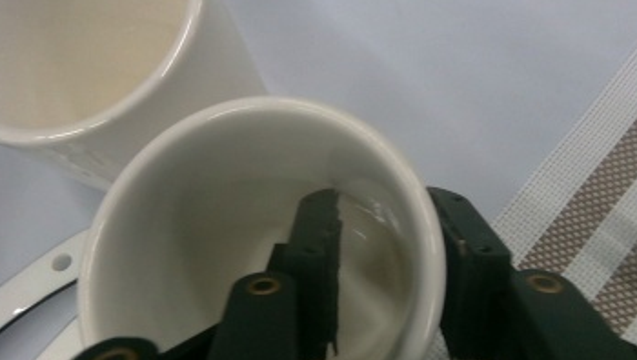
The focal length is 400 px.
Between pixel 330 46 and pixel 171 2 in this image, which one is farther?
pixel 330 46

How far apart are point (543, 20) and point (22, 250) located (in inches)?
8.53

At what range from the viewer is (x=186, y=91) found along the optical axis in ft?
0.291

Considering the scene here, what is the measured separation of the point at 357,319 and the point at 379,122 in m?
0.070

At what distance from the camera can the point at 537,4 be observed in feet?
0.494

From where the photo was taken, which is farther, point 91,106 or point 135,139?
point 91,106

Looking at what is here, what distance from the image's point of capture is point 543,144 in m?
0.132

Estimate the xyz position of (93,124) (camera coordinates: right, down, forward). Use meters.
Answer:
(-0.045, -0.011, 0.082)

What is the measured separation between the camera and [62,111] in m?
0.118

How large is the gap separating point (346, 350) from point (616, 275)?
86mm

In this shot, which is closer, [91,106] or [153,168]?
[153,168]

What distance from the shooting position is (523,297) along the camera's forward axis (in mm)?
61

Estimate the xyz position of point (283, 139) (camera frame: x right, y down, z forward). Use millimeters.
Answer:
(-7, -9, 84)

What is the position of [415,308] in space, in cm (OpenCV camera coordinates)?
(1.5, 2.0, 6.0)

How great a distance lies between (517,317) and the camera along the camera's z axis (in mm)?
59

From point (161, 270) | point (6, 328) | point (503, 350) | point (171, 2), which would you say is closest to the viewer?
point (503, 350)

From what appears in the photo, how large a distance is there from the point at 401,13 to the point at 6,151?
0.567ft

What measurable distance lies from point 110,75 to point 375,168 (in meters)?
0.103

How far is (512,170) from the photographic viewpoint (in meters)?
0.131

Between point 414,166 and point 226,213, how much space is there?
6.8 cm

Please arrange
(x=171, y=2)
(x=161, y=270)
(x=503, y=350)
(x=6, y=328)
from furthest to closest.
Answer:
(x=6, y=328)
(x=171, y=2)
(x=161, y=270)
(x=503, y=350)

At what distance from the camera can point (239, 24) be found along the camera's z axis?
173mm

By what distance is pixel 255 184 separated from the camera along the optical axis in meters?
0.101
